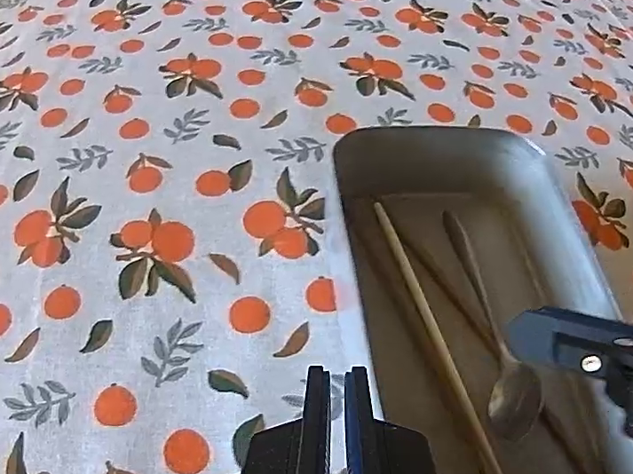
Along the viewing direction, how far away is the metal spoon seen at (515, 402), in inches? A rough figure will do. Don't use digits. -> Ten inches
